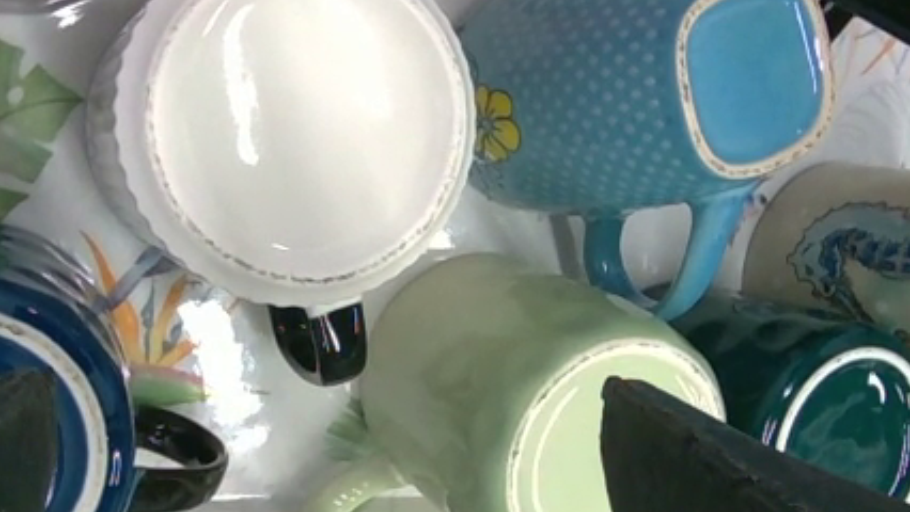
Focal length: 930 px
To get the mug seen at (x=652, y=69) centred in the shot as soon as possible, should the camera turn left or right? Right
Starting from the centre of the picture, which direction leads away from the mug, right or left? Left
